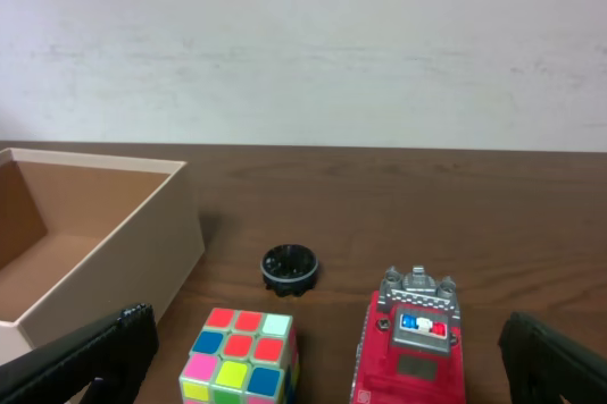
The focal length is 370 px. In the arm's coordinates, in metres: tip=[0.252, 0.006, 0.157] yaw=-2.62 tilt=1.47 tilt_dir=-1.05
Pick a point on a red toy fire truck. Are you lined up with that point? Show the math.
Red toy fire truck: at (408, 372)
Spot straight below the gripper: below the image
Gap right in the image ≈ 0.044 m
Gap up in the image ≈ 0.069 m
Image right, in the arm's axes = (cos(yaw), sin(yaw)) = (cos(-2.62), sin(-2.62)) = (-0.867, -0.498)
Image up, in the arm's axes = (-sin(yaw), cos(yaw)) = (0.498, -0.867)
Move = gap right × image right + gap up × image up = 0.044 × (-0.867, -0.498) + 0.069 × (0.498, -0.867) = (-0.004, -0.082) m
Target = tip + move = (0.252, 0.006) + (-0.004, -0.082) = (0.248, -0.076) m
Length of the move = √((-0.004)² + (-0.082)²) = 0.082 m
Lined up (within 0.02 m)? 0.082 ≥ 0.02, so no
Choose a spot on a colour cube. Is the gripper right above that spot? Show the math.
Colour cube: at (239, 375)
Spot straight below the gripper: below the image
Gap right in the image ≈ -0.051 m
Gap up in the image ≈ 0.063 m
Image right, in the arm's axes = (cos(yaw), sin(yaw)) = (cos(-2.62), sin(-2.62)) = (-0.867, -0.498)
Image up, in the arm's axes = (-sin(yaw), cos(yaw)) = (0.498, -0.867)
Move = gap right × image right + gap up × image up = -0.051 × (-0.867, -0.498) + 0.063 × (0.498, -0.867) = (0.076, -0.029) m
Target = tip + move = (0.252, 0.006) + (0.076, -0.029) = (0.328, -0.023) m
Length of the move = √(0.076² + (-0.029)²) = 0.081 m
Lined up (within 0.02 m)? 0.081 ≥ 0.02, so no
